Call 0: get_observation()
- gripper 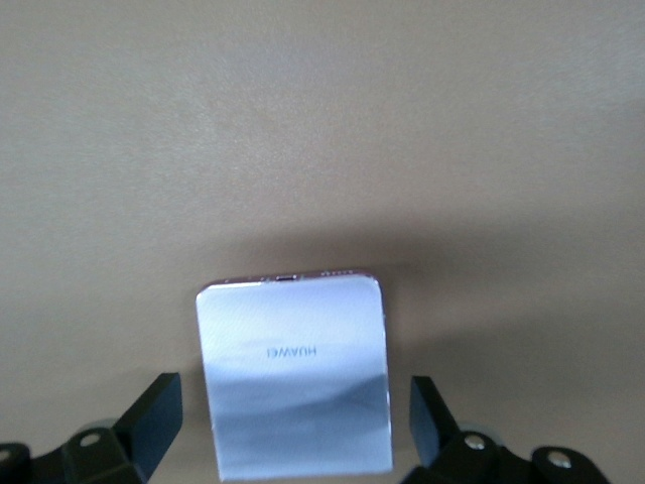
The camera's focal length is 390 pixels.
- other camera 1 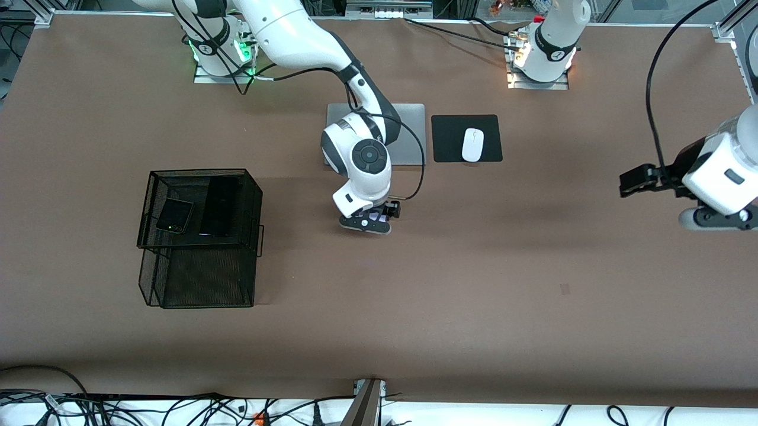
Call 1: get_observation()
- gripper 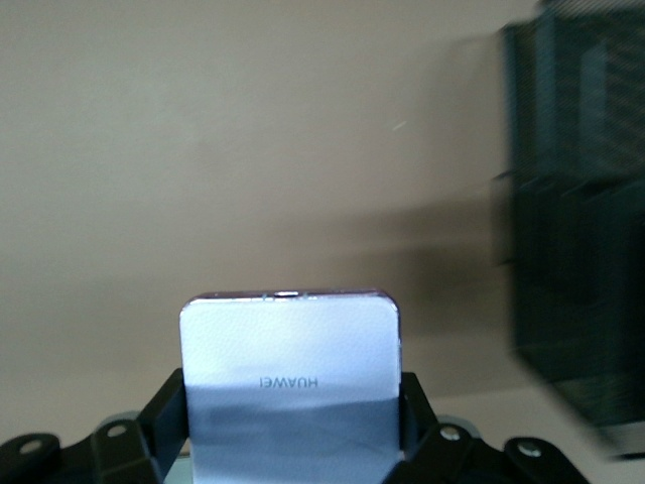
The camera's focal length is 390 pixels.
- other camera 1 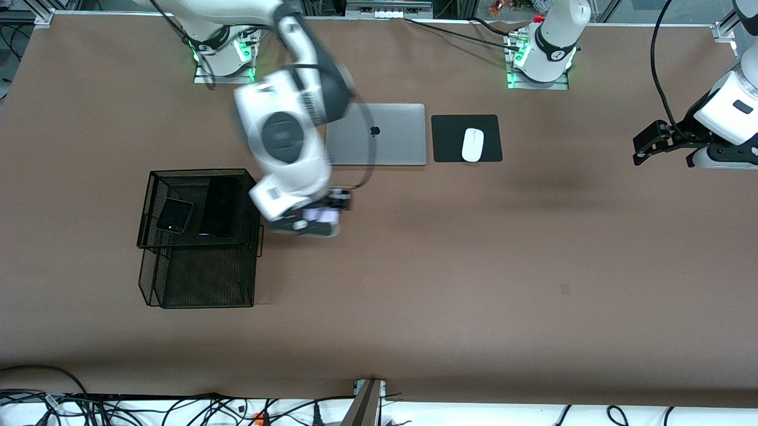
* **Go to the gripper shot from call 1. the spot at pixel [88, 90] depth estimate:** 0.36 m
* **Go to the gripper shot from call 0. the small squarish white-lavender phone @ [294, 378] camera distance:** 0.16 m
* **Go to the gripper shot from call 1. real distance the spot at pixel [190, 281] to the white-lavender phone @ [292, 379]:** 0.29 m
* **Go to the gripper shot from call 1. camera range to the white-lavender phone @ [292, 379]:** 0.14 m
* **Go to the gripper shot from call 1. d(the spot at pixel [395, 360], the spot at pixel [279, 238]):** 0.27 m
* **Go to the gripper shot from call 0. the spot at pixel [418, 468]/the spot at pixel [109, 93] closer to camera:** The spot at pixel [418, 468]
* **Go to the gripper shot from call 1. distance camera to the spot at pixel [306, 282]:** 0.40 m
